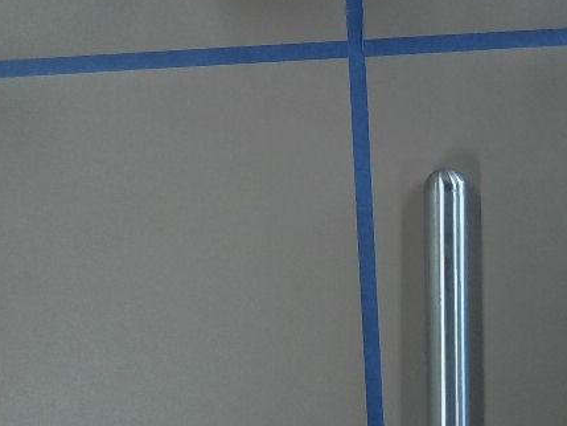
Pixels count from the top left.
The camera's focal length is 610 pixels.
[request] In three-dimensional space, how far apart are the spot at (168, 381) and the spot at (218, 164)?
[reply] 0.136 metres or so.
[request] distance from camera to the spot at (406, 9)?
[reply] Approximately 0.352 metres.
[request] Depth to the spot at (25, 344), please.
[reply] Approximately 0.385 metres.
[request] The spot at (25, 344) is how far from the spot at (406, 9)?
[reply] Roughly 0.303 metres in a straight line.
